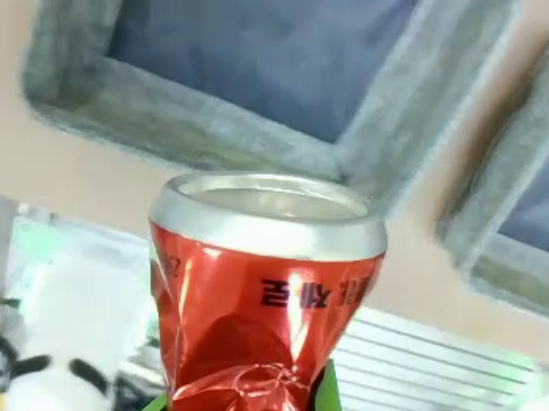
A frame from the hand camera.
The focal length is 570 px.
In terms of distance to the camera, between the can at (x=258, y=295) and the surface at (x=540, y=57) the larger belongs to the surface at (x=540, y=57).
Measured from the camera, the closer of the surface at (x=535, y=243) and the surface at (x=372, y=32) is the surface at (x=372, y=32).
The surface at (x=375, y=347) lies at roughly 80.7 centimetres from the camera.
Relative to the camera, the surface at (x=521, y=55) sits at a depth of 44.0 centimetres.
